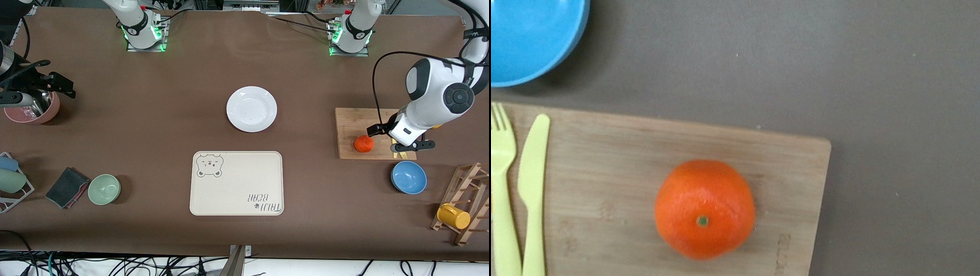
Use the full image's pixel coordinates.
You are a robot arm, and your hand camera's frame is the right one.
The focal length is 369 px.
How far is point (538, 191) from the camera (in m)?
0.306
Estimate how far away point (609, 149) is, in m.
0.302
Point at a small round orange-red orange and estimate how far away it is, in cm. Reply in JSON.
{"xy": [703, 209], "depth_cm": 25.3}
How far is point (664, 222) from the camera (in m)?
0.262
